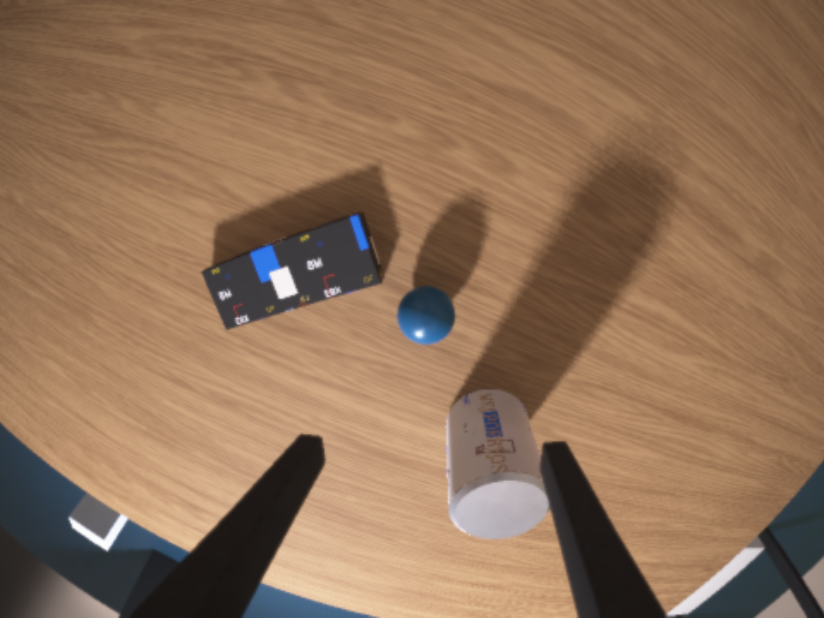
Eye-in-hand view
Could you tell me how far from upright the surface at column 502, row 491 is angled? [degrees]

90

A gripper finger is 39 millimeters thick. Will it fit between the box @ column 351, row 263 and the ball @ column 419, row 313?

No

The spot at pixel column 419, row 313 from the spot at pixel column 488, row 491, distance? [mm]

129

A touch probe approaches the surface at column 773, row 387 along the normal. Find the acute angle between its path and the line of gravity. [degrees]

0

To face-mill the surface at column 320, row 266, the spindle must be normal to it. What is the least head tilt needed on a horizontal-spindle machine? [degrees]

90

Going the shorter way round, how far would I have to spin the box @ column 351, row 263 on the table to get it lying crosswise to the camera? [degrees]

17

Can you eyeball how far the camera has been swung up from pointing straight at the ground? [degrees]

22

